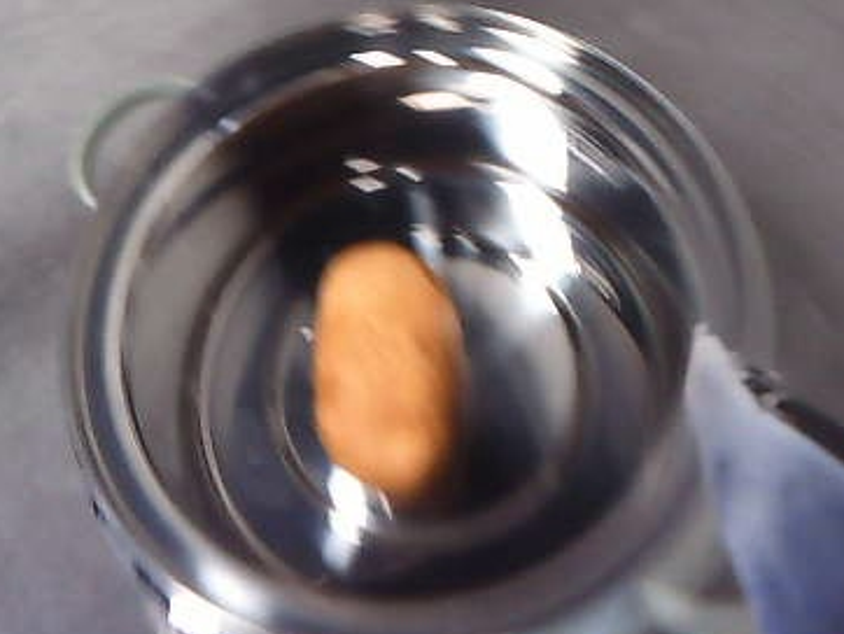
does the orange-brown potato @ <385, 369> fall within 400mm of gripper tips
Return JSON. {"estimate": true}
